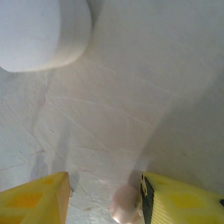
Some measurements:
left or right of the gripper, the pale pink earbud seen at (125, 206)?
Right.
Where does the white closed case seen at (37, 31) sit laterally compared with the fingertips in cm?
It's 2.8cm left.
How far must you still advance to be level with the white closed case seen at (37, 31) in cm?
About 1.3cm, forward only.
